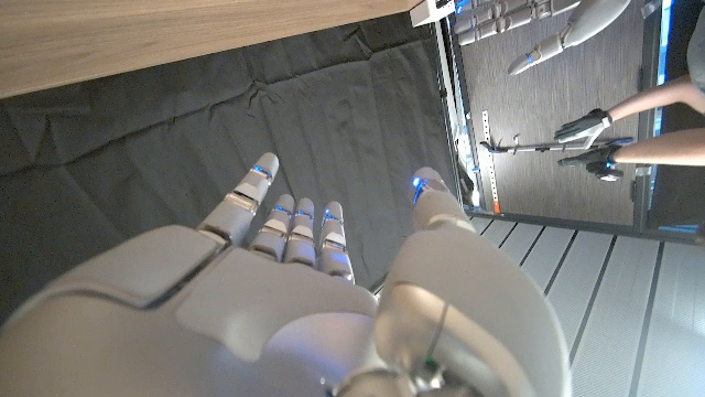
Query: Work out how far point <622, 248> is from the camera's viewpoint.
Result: 88.7 centimetres
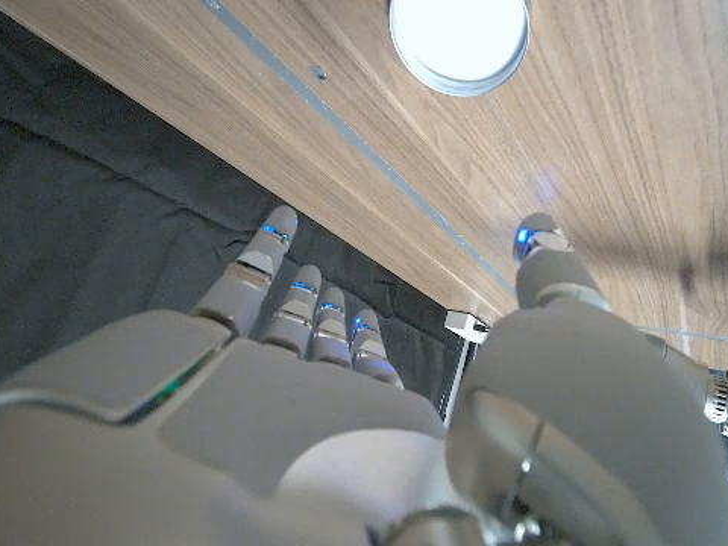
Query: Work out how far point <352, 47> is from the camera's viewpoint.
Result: 25.9 centimetres
